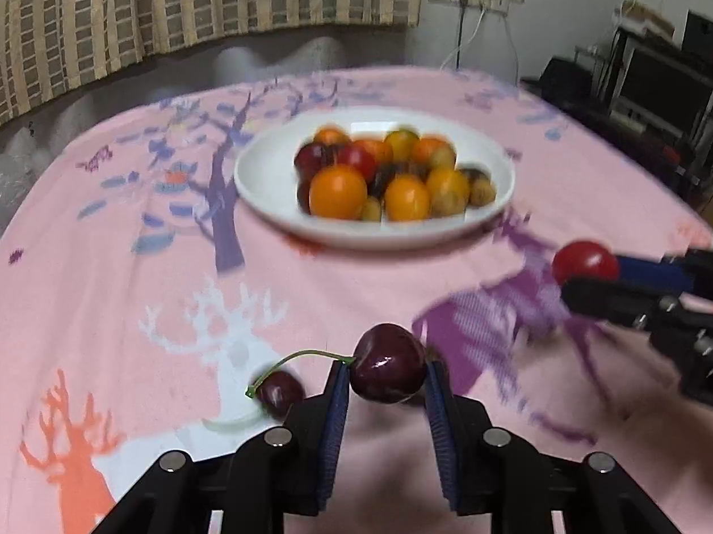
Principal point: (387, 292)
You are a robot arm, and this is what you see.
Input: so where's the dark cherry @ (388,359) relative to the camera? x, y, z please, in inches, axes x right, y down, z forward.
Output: [0.0, 0.9, 4.4]
